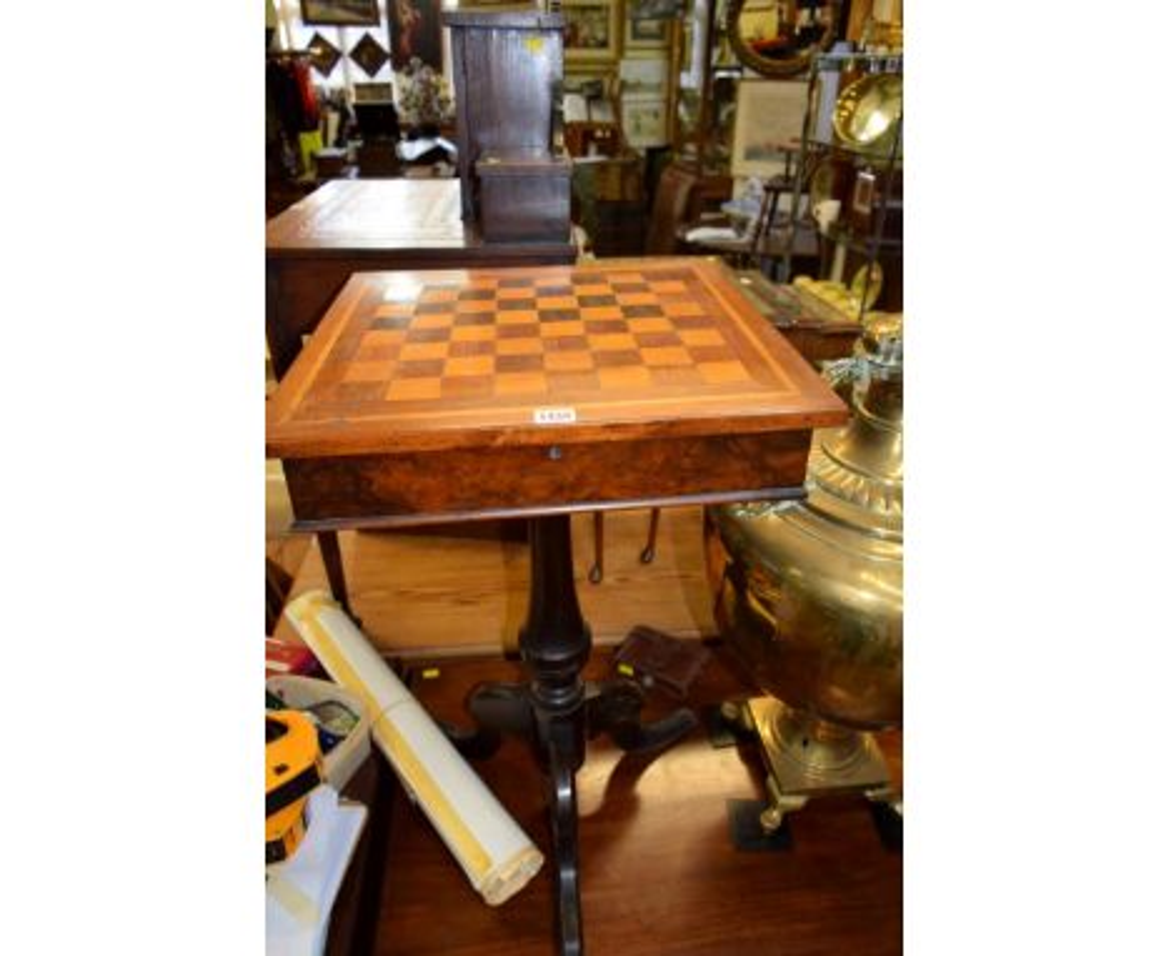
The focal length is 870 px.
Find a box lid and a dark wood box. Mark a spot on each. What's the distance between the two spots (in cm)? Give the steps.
Box lid: at (524, 163), depth: about 135.1 cm
Dark wood box: at (501, 83), depth: about 150.2 cm
Difference across the image: about 19.9 cm
Depth difference = 150.2 - 135.1 = 15.1 cm
Straight-line distance = sqrt(difference across the image^2 + depth difference^2) = sqrt(19.9^2 + 15.1^2) = 25.0 cm
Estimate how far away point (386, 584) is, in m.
2.127
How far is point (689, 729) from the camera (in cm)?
166.5
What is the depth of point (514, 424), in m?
0.847
